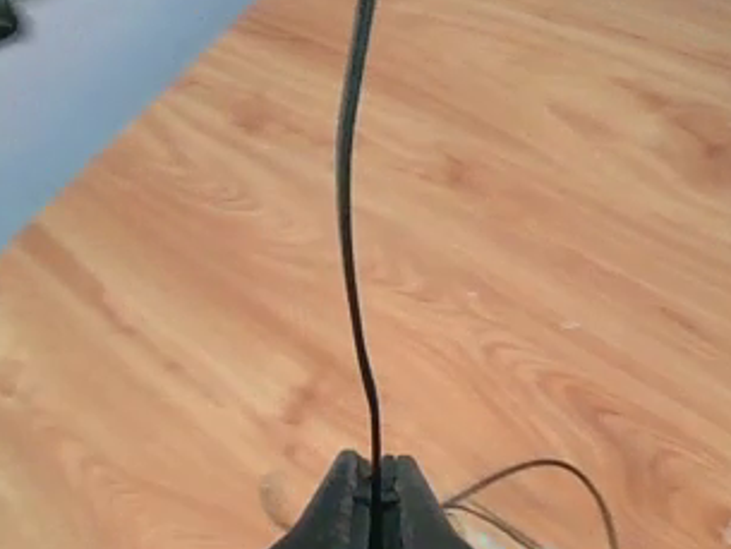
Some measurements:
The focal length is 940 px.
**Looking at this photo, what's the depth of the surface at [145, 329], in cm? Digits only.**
63.4

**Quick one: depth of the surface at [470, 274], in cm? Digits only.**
56.2

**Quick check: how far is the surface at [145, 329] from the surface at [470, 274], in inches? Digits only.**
8.9

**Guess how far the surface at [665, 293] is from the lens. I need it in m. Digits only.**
0.508

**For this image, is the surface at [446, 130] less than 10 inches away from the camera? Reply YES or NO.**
NO

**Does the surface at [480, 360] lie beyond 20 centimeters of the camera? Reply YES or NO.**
YES

